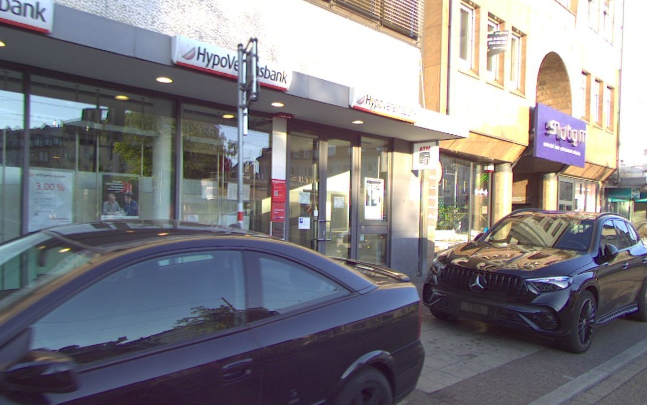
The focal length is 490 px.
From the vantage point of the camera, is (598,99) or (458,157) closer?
(458,157)

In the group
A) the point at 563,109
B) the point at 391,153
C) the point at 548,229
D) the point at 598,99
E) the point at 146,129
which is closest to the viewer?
the point at 146,129

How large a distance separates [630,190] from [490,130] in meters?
11.6

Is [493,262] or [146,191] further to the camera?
[146,191]

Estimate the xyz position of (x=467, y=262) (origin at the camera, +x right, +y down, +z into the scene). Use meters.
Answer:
(1.74, 0.71, 6.23)

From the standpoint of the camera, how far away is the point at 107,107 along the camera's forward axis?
839 cm

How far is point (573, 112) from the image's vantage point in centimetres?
1693

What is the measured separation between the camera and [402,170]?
11.5 metres

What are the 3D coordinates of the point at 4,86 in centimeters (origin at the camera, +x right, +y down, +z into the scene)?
(-420, -148, 617)

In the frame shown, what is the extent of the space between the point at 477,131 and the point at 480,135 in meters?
0.38

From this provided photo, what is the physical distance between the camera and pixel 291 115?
29.0ft

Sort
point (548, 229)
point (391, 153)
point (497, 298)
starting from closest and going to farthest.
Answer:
point (497, 298), point (548, 229), point (391, 153)

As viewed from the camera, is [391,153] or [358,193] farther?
[391,153]

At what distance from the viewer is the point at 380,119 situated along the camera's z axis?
9429 millimetres

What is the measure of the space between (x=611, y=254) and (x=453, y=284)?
6.87ft

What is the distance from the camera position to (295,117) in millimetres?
9175

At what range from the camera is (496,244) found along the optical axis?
6771mm

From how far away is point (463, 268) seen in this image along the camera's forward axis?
632 centimetres

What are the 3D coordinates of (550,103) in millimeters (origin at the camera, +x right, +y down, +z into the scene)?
(6631, -2801, 15458)

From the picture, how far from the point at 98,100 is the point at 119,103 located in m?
1.03

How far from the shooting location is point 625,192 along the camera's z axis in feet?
71.0

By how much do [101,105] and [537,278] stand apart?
23.3 ft

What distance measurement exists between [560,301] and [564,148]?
11.8m
